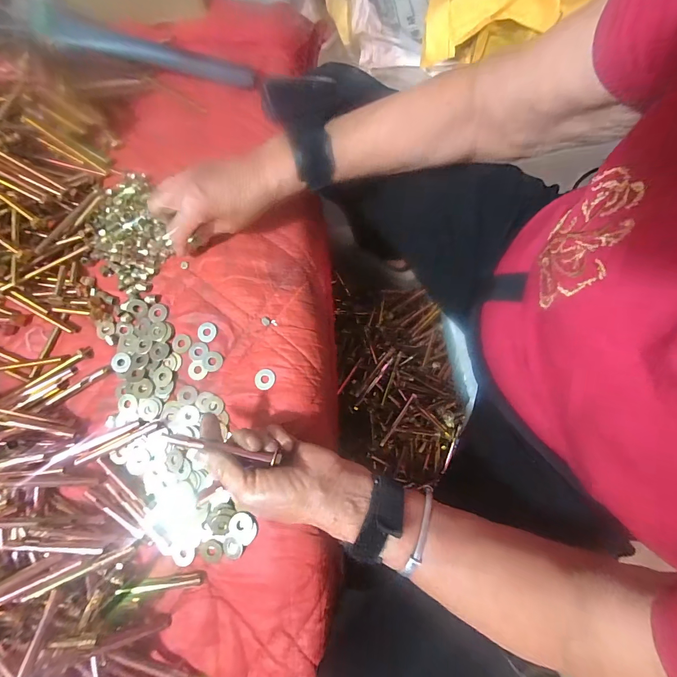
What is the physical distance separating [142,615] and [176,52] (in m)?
0.609

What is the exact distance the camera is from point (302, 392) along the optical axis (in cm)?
36.1

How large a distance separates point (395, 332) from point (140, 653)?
1.869ft

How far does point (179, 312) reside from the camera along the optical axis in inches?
15.28

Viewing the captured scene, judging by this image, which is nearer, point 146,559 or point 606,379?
point 606,379

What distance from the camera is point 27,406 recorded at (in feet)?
1.215

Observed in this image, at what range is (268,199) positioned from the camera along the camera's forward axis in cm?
33.2

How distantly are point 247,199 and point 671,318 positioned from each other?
0.329 m

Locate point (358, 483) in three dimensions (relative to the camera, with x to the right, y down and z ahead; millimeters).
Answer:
(17, 118, 281)

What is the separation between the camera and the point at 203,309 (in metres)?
0.385

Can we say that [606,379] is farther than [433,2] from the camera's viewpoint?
No

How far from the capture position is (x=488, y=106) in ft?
0.928

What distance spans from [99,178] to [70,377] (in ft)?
0.821

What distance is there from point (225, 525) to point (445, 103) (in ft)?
1.414

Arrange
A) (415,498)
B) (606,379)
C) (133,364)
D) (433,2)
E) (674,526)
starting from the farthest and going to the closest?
(433,2), (133,364), (415,498), (606,379), (674,526)

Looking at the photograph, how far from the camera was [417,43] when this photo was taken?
93.9cm

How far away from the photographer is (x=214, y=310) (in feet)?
1.259

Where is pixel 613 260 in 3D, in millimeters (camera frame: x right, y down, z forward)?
(174, -50, 219)

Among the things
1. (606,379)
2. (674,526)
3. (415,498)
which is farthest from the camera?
(415,498)

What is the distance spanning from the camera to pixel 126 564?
32.5 centimetres

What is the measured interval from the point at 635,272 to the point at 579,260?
0.035 metres

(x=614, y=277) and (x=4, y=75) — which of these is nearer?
(x=614, y=277)

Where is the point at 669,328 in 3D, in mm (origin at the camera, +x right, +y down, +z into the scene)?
(191, -6, 200)
